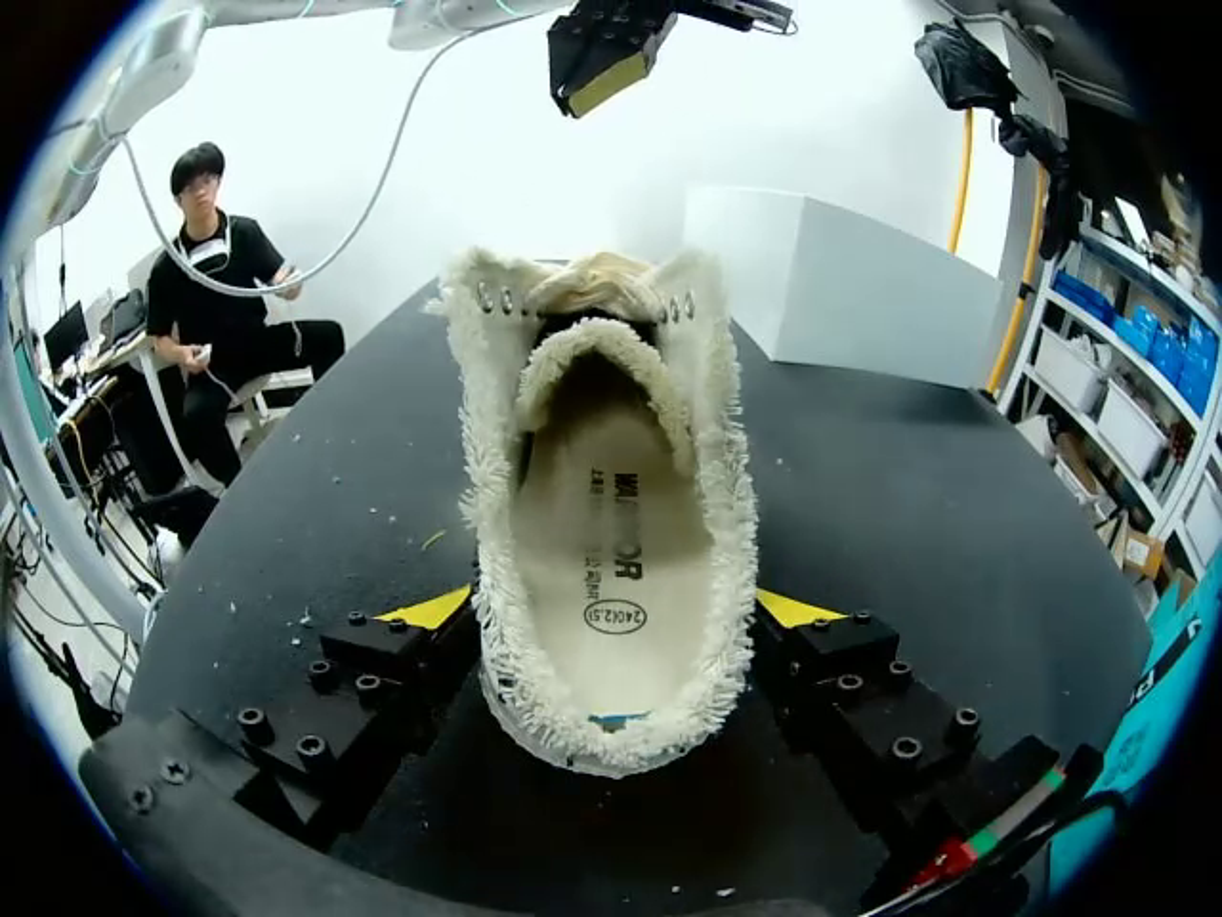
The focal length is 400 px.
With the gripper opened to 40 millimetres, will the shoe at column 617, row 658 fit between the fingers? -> No
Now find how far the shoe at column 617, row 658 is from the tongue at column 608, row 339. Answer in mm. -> Estimated: 90 millimetres.
